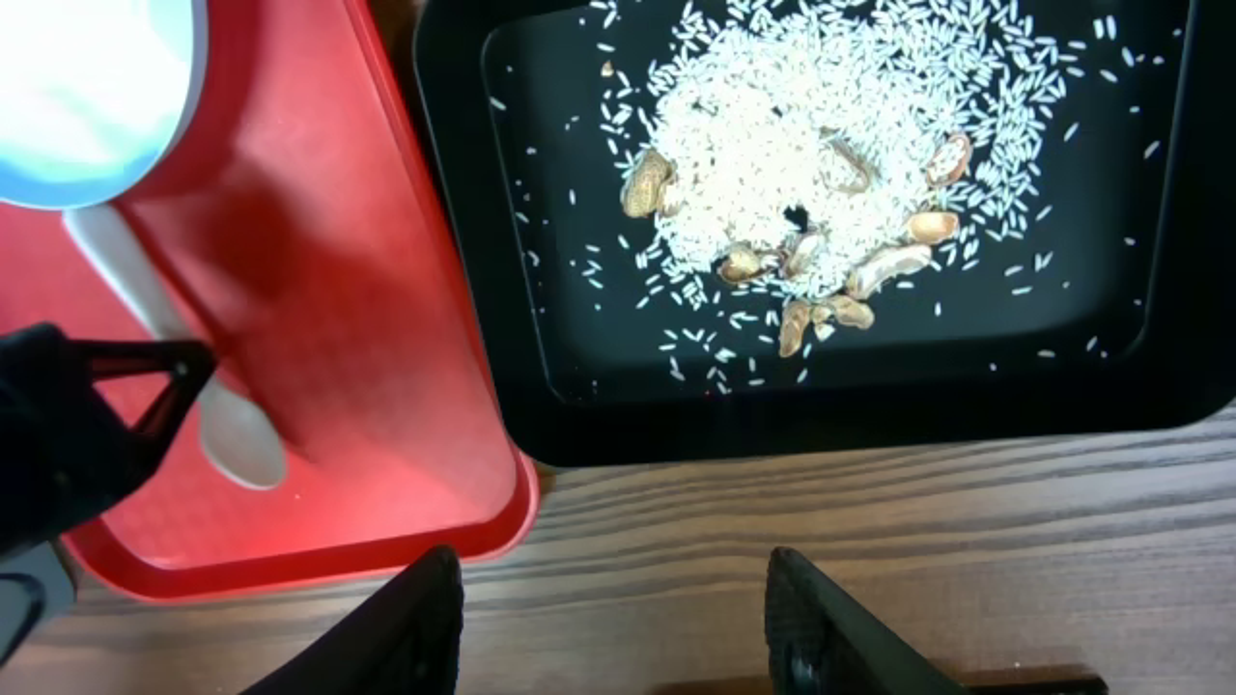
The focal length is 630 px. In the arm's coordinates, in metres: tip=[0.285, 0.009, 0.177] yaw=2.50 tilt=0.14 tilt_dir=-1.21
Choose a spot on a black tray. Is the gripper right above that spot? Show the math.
Black tray: pixel (902, 387)
Spot straight below the gripper: (666, 281)
Error right in the picture ≈ 0.103 m
Error up in the picture ≈ -0.042 m
Picture right, in the arm's axes = (cos(yaw), sin(yaw)) = (cos(2.50), sin(2.50)) = (-0.801, 0.598)
Picture up, in the arm's axes = (-sin(yaw), cos(yaw)) = (-0.598, -0.801)
Move = error right × picture right + error up × picture up = 0.103 × (-0.801, 0.598) + (-0.042) × (-0.598, -0.801) = (-0.057, 0.095) m
Target = tip + move = (0.285, 0.009) + (-0.057, 0.095) = (0.228, 0.104) m
Distance to move = √((-0.057)² + 0.095²) = 0.111 m
Lined up (within 0.02 m)? 0.111 ≥ 0.02, so no
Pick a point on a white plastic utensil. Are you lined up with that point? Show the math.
White plastic utensil: pixel (242, 446)
Spot straight below the gripper: (666, 281)
Error right in the picture ≈ -0.215 m
Error up in the picture ≈ -0.097 m
Picture right, in the arm's axes = (cos(yaw), sin(yaw)) = (cos(2.50), sin(2.50)) = (-0.801, 0.598)
Picture up, in the arm's axes = (-sin(yaw), cos(yaw)) = (-0.598, -0.801)
Move = error right × picture right + error up × picture up = -0.215 × (-0.801, 0.598) + (-0.097) × (-0.598, -0.801) = (0.230, -0.051) m
Target = tip + move = (0.285, 0.009) + (0.230, -0.051) = (0.515, -0.042) m
Distance to move = √(0.230² + (-0.051)²) = 0.236 m
Lined up (within 0.02 m)? 0.236 ≥ 0.02, so no
